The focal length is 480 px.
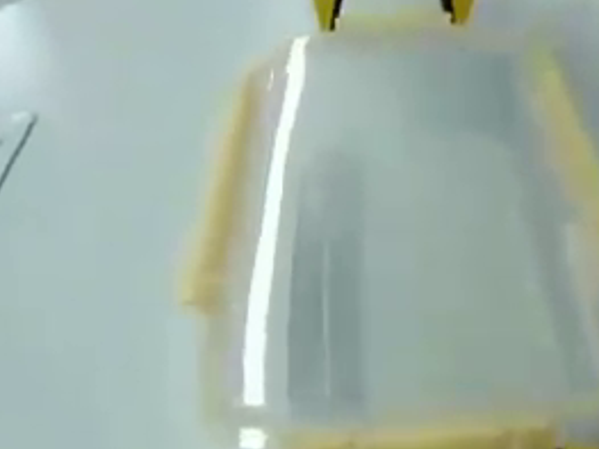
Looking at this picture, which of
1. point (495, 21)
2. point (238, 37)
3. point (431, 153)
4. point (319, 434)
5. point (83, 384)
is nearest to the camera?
point (319, 434)

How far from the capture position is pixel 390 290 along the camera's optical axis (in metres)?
0.23

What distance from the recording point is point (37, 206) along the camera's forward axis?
335 mm

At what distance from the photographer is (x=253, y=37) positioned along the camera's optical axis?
403 millimetres

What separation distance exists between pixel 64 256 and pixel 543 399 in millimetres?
290

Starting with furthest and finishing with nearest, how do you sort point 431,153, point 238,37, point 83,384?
1. point 238,37
2. point 431,153
3. point 83,384

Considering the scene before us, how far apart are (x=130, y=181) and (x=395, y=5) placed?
0.27 meters

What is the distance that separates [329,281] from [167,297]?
0.09 meters

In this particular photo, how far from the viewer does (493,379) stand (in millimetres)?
185

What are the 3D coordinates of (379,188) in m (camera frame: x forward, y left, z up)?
(0.270, -0.045, 0.021)

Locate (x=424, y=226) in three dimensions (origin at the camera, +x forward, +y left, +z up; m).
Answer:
(0.247, -0.066, -0.001)

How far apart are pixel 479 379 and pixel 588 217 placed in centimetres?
11.1

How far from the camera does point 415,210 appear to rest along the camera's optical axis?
0.26 m

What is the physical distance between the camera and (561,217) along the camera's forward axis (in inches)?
8.98

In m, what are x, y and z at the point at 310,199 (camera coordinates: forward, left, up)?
(0.275, -0.006, 0.014)

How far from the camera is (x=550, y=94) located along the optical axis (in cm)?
28.2

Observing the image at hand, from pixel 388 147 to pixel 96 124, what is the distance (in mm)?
252

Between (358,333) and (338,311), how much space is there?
16 millimetres

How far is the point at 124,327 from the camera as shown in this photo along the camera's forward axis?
0.814 ft

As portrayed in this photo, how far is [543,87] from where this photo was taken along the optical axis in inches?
11.33

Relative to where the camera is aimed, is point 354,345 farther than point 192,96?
No

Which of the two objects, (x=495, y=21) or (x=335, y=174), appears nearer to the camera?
(x=335, y=174)

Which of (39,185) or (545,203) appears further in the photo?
(39,185)
